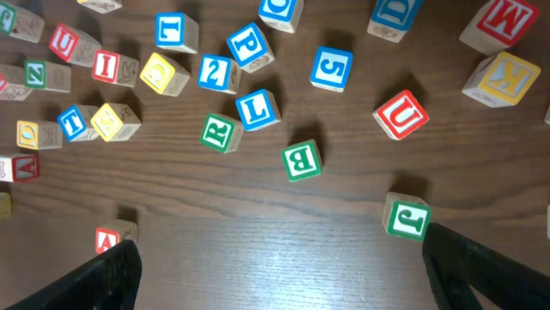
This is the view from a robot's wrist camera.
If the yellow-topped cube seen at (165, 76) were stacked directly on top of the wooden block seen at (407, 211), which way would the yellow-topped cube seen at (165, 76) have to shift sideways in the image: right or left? right
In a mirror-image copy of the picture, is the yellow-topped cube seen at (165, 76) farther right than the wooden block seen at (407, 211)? yes
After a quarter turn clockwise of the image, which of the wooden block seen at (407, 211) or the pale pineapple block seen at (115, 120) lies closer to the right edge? the pale pineapple block
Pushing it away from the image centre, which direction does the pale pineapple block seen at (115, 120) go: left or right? left
